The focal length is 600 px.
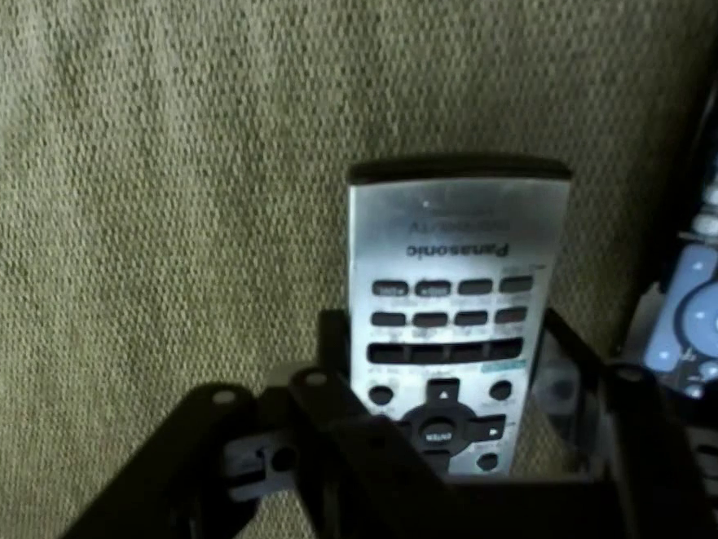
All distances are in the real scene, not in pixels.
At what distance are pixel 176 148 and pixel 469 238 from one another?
10.9 cm

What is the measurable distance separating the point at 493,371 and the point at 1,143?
0.592 feet

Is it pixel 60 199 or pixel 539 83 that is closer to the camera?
pixel 539 83

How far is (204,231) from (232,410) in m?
0.11

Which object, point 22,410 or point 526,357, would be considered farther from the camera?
point 22,410

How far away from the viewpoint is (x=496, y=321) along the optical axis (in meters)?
0.15

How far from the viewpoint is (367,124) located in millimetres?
187

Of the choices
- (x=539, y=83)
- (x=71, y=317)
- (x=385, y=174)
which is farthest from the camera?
(x=71, y=317)

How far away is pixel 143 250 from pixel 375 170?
10.9 centimetres

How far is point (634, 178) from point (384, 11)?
0.301 ft

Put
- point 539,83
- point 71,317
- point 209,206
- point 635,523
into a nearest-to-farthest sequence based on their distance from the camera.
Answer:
1. point 635,523
2. point 539,83
3. point 209,206
4. point 71,317

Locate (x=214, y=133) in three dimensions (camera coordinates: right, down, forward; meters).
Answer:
(-0.047, -0.045, 0.194)

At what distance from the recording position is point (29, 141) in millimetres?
202

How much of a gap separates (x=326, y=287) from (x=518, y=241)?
82mm

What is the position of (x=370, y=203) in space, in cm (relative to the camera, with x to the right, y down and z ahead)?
(0.3, -1.5, 13.8)

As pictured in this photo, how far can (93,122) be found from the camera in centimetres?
19.6

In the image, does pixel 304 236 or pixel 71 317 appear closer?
pixel 304 236

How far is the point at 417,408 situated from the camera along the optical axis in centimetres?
16.2

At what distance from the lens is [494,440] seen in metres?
0.17

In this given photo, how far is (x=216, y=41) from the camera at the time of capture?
0.19 m

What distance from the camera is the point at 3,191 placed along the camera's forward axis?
212 mm

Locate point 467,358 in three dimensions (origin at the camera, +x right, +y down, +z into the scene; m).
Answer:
(0.028, 0.023, 0.157)

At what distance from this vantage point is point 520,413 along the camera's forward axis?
16.6 cm
